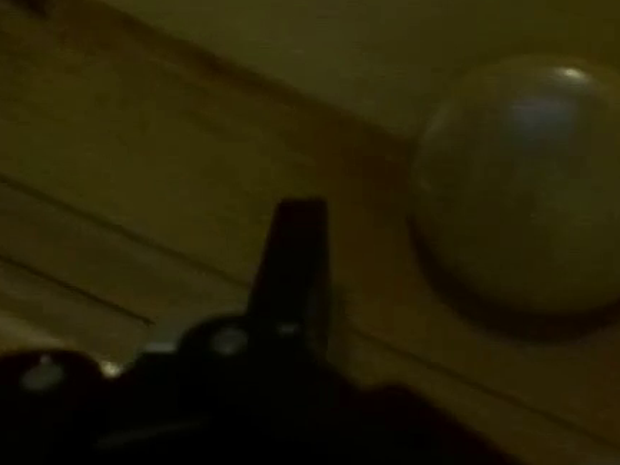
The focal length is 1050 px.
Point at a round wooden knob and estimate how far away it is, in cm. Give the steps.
Location: (551, 146)
Edge pixels: (539, 314), (556, 58)
Span in pixels = √((556 − 539)² + (314 − 58)²) = 257 px
Physical span ≈ 4.3 cm
Depth = focal length × physical span / span in pixels = 1050 × 4.3 / 257 = 17.6 cm
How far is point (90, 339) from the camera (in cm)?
20.4
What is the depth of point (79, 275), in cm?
20.0
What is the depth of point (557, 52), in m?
0.169
